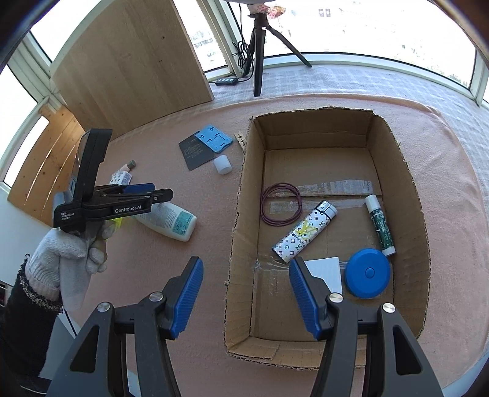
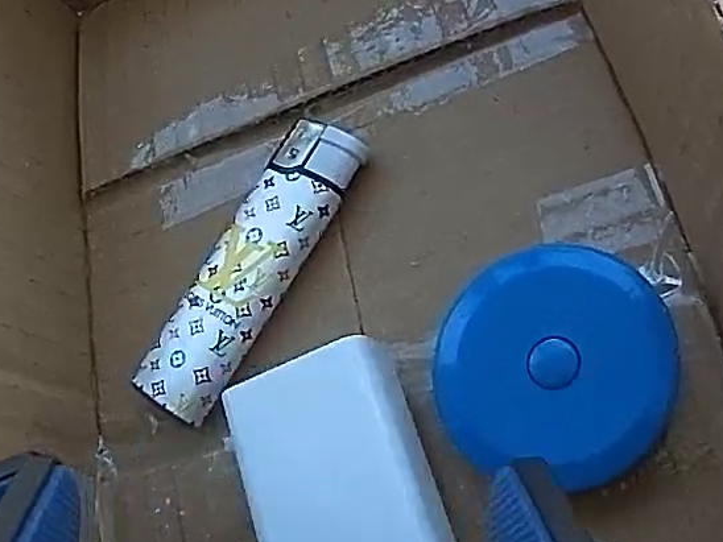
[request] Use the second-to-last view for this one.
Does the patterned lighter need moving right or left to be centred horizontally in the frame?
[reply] Left
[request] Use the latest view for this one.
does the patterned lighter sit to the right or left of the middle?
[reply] Left
